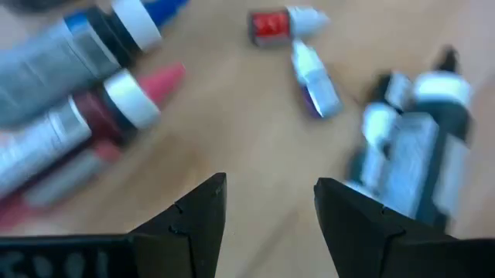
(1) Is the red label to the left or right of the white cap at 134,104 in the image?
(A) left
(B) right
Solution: B
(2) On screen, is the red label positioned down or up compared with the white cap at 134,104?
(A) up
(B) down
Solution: A
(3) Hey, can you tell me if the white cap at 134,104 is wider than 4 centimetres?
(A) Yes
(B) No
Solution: B
